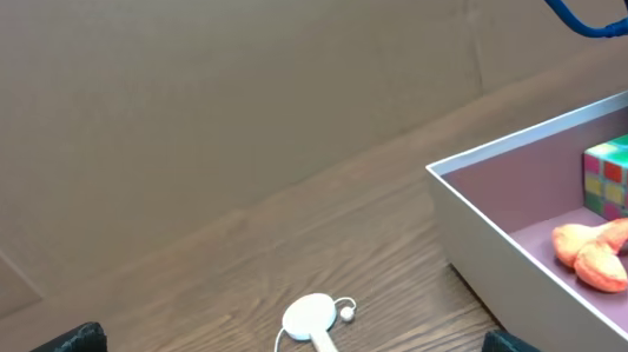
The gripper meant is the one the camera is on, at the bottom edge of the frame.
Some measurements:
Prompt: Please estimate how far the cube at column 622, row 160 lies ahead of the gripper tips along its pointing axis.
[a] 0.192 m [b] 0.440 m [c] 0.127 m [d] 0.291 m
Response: a

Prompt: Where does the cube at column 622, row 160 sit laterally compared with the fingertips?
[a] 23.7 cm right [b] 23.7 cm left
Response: a

